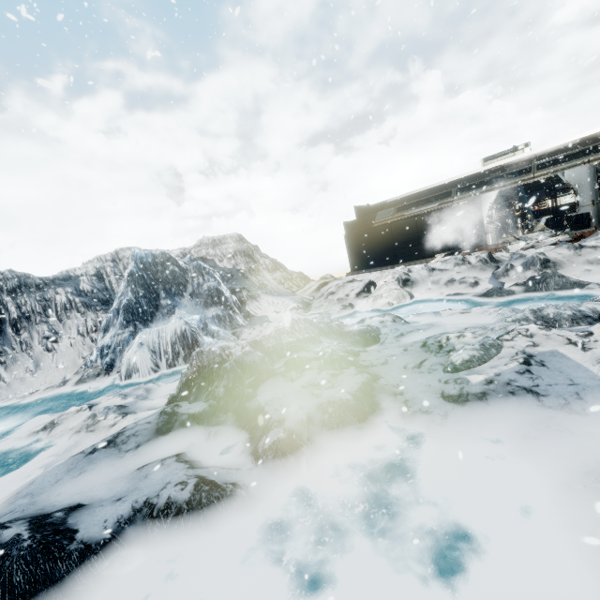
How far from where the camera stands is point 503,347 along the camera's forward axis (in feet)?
17.5

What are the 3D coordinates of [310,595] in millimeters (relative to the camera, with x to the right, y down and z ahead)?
(91, 2498, 2533)

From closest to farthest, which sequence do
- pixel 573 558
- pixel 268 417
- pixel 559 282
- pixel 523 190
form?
pixel 573 558, pixel 268 417, pixel 559 282, pixel 523 190

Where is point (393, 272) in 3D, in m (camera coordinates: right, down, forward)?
(4.59, -1.36, 14.77)

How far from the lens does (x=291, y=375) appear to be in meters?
5.79

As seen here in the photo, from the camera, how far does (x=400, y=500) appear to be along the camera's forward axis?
10.7 ft

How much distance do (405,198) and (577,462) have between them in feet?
65.8

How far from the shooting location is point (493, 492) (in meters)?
3.04

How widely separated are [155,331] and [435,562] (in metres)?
10.7

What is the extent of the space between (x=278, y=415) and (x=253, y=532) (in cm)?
159

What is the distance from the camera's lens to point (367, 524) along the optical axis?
3.07 metres

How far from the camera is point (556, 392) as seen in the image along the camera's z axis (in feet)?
13.0

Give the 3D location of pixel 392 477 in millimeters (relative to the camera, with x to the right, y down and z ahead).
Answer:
(1098, 2112, 3566)

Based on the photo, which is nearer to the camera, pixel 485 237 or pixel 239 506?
pixel 239 506

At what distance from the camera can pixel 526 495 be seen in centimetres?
290

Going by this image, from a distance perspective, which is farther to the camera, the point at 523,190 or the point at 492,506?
the point at 523,190

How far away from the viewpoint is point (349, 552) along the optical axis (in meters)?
2.82

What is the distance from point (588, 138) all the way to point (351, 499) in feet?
64.7

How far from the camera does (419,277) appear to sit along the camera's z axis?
13602mm

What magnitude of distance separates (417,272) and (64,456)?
1363cm

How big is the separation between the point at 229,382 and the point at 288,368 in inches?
45.8

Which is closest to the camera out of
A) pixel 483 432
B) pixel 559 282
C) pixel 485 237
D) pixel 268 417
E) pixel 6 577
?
pixel 6 577
